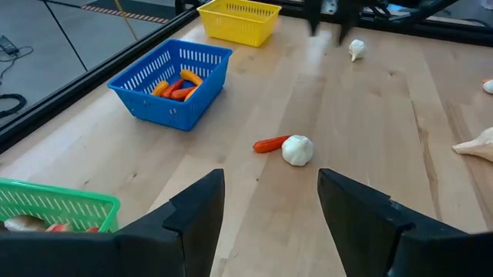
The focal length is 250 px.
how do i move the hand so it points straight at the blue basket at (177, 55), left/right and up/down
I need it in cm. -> 12.8 centimetres to the left, 4.9 centimetres up
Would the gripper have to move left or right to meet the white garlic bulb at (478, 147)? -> right
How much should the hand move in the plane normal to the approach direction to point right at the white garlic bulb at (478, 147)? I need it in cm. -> 27.5 centimetres to the right, 5.6 centimetres down
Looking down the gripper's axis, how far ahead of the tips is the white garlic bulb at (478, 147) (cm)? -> approximately 19.0 centimetres
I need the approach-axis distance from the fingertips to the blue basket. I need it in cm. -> approximately 33.7 centimetres
